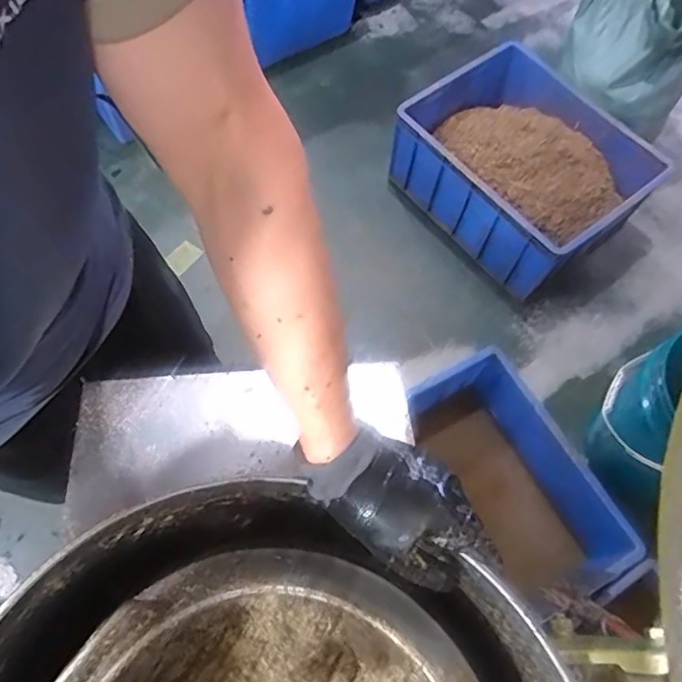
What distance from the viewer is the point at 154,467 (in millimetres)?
511

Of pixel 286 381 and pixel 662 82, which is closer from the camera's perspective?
pixel 286 381

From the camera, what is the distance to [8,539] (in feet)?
3.916

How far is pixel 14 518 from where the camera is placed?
120.8cm

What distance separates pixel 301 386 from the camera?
40.6cm

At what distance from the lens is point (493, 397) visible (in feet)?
4.431

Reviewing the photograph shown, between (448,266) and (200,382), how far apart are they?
1.189 meters

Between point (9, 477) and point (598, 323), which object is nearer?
point (9, 477)

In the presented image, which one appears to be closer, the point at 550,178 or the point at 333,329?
the point at 333,329

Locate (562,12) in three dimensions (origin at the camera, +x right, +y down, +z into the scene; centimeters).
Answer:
(65.9, -98.4, 184.1)

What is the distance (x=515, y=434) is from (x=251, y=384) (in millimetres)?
918

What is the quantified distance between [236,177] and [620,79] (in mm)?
1477

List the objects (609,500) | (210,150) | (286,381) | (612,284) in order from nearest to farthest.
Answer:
(210,150)
(286,381)
(609,500)
(612,284)

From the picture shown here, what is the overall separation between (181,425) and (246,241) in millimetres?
248

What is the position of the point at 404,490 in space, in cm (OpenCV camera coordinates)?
(4.7, 11.3, 45.1)

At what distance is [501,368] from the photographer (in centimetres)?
129.8

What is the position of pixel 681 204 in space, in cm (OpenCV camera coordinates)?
(95.2, -38.1, 173.4)

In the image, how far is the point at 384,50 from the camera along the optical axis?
1.878 m

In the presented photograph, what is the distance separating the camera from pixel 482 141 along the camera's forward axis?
1.461 m

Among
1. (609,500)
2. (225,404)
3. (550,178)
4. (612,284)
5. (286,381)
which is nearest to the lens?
(286,381)

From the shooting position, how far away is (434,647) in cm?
48.2

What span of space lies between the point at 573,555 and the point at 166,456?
1.033 meters

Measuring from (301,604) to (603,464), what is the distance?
0.806m
